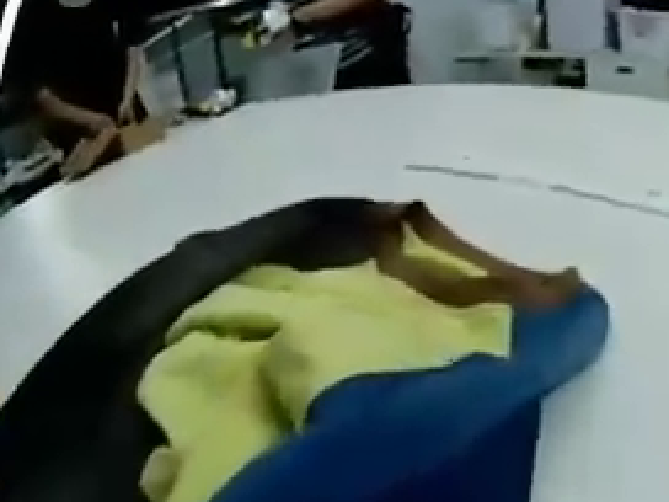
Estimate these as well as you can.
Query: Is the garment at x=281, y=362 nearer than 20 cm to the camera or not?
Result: Yes
